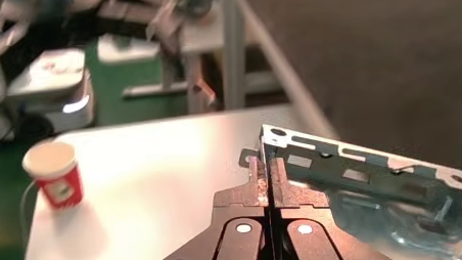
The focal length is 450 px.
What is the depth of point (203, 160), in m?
0.793
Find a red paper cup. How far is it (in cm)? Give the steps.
Position in the image: (48, 160)
Endpoints: (45, 142), (59, 208)
Size in pixels = √((59 − 45)² + (208 − 142)²) = 67 px
Actual size ≈ 10.4 cm
Distance from the camera = focal length × actual size ÷ size in pixels = 450 × 10.4 ÷ 67 = 69.9 cm
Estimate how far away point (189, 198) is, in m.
0.726
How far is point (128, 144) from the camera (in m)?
0.833
